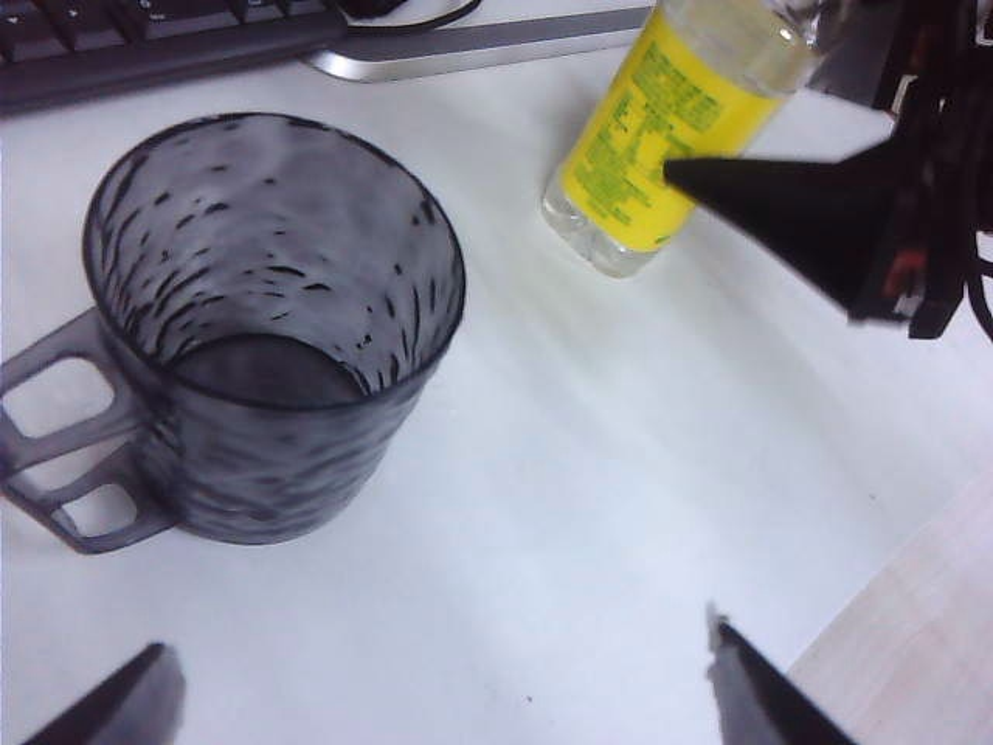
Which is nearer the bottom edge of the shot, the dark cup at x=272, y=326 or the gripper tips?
the gripper tips
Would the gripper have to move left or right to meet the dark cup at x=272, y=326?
left
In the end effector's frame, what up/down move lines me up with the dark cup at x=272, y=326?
down by 0.022 metres
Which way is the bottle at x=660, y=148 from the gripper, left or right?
right
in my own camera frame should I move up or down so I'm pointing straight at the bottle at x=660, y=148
up
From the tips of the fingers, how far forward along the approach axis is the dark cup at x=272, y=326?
0.151 metres
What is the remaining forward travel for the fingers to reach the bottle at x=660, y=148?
0.203 metres
